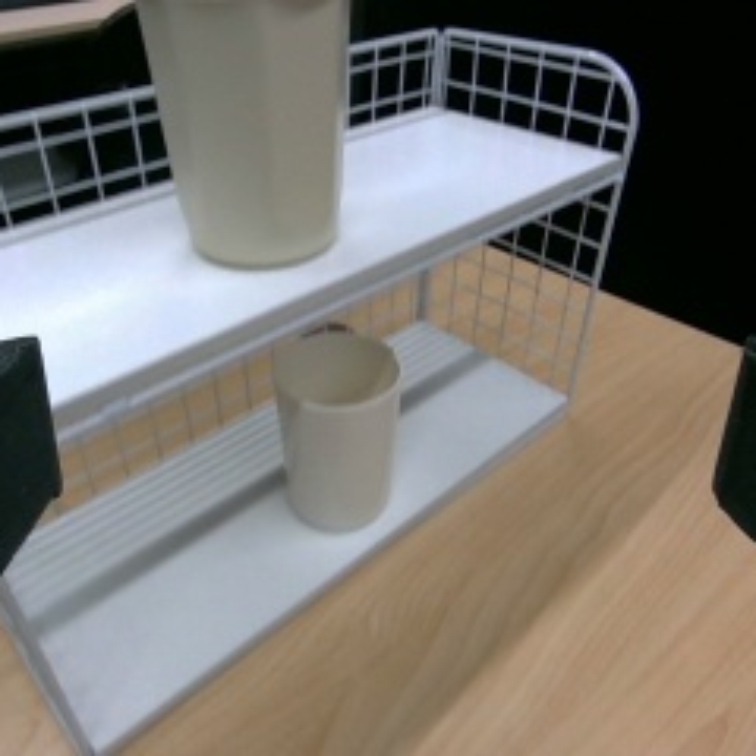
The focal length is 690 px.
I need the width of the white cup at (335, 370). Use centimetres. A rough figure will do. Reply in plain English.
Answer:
In reality, the white cup at (335, 370) is 6 centimetres wide.
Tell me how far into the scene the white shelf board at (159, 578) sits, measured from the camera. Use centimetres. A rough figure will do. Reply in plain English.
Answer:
The depth of the white shelf board at (159, 578) is 39 centimetres.
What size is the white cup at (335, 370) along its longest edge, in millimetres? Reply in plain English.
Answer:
Measured end to end, the white cup at (335, 370) is approximately 119 millimetres.
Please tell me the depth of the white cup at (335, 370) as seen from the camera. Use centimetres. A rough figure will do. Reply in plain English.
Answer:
In this image, the depth of the white cup at (335, 370) is roughly 40 centimetres.
